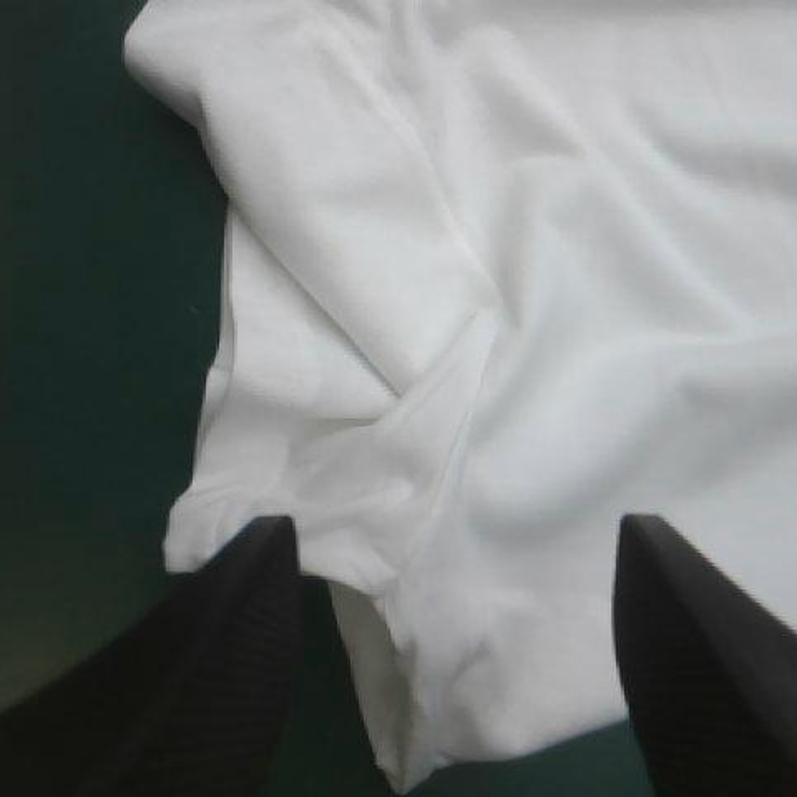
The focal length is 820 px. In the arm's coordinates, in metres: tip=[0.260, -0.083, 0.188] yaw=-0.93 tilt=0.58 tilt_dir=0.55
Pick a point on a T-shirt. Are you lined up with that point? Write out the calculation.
T-shirt: at (575, 264)
Where the gripper would land: (442, 558)
Gap right in the image ≈ 0.042 m
Gap up in the image ≈ 0.083 m
Image right, in the arm's axes = (cos(yaw), sin(yaw)) = (cos(-0.93), sin(-0.93)) = (0.598, -0.802)
Image up, in the arm's axes = (-sin(yaw), cos(yaw)) = (0.802, 0.598)
Move = gap right × image right + gap up × image up = 0.042 × (0.598, -0.802) + 0.083 × (0.802, 0.598) = (0.092, 0.016) m
New position = tip + move = (0.260, -0.083) + (0.092, 0.016) = (0.352, -0.067) m
Length of the move = √(0.092² + 0.016²) = 0.093 m
Lined up (within 0.02 m)? 0.093 ≥ 0.02, so no
